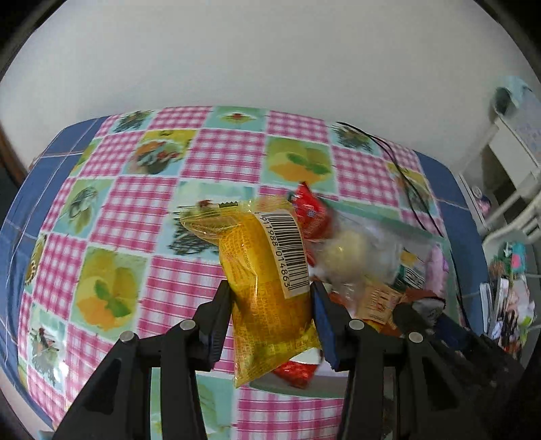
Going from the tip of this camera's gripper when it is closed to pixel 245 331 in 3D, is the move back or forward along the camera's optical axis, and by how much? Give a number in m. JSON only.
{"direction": "back", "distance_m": 0.032}

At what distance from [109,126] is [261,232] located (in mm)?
512

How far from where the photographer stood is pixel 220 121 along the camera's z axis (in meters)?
0.354

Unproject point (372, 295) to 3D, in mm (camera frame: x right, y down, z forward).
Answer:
(110, 67, 196)

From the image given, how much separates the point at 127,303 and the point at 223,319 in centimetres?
19.1

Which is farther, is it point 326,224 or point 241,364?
point 326,224

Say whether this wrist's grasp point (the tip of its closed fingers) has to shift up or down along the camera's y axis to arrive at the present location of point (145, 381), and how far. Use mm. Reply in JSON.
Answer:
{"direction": "down", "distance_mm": 19}

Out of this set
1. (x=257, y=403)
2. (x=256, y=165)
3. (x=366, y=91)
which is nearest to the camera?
(x=257, y=403)

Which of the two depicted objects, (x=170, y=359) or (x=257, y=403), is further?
(x=257, y=403)

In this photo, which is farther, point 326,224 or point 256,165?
point 256,165

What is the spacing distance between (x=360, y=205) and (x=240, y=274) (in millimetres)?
262

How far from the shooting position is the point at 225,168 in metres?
0.301

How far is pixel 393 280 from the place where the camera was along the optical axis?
22.3cm

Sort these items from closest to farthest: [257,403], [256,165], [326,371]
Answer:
[257,403] < [326,371] < [256,165]

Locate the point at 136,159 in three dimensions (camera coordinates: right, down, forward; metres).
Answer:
(-0.234, -0.128, 0.294)

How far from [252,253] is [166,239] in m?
0.191

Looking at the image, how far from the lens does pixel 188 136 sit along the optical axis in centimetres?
32.7

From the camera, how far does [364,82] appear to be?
0.321m

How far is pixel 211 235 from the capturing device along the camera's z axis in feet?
0.351

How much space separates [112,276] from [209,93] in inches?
15.49

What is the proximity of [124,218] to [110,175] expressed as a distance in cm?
11.0

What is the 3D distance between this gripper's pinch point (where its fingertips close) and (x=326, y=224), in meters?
0.125

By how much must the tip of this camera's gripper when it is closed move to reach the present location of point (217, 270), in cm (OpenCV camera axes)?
(-6.0, 0.9, 10.1)

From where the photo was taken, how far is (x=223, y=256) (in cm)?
10.2

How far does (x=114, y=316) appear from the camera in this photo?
0.602ft

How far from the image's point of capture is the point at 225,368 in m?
0.181

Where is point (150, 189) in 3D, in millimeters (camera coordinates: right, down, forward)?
(-178, -65, 271)
